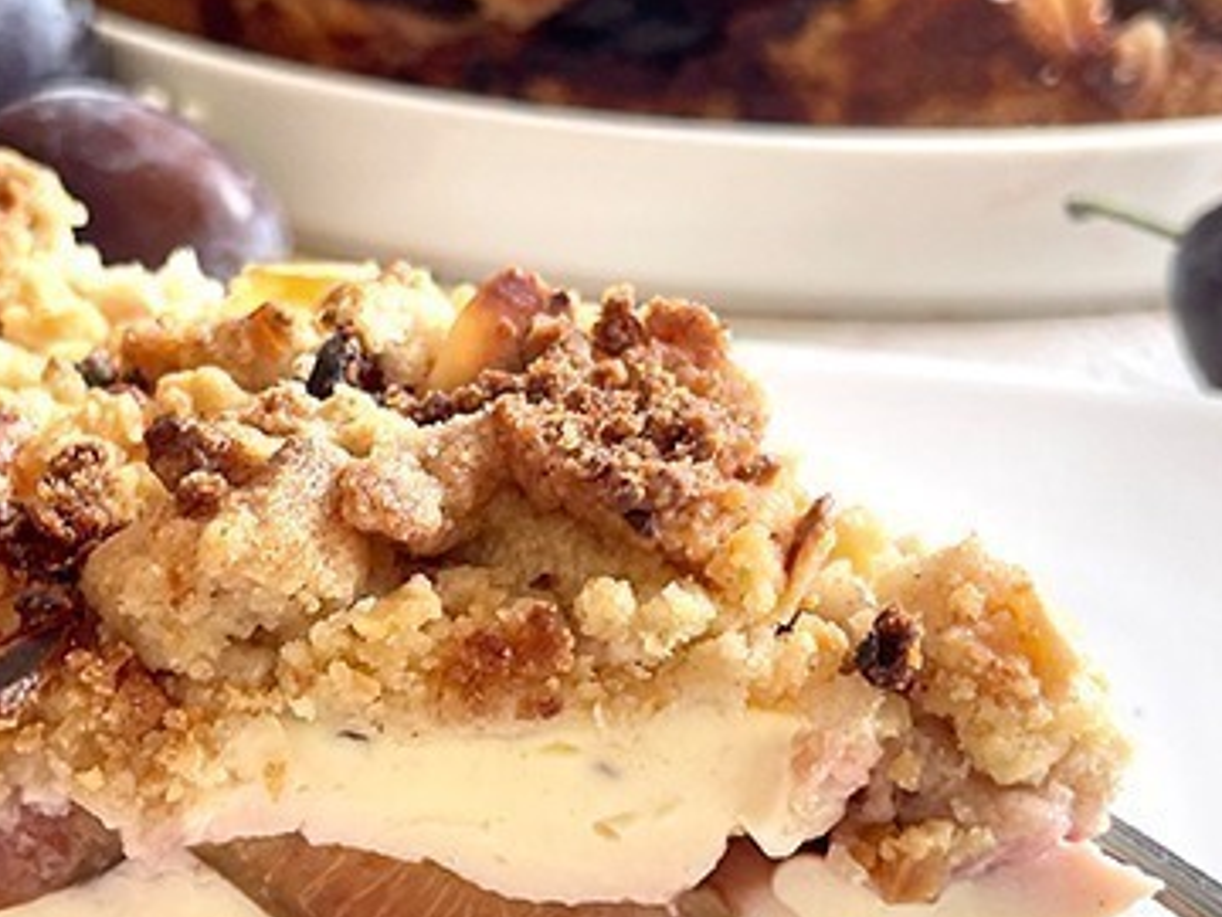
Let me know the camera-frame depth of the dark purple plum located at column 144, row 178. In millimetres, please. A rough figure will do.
462

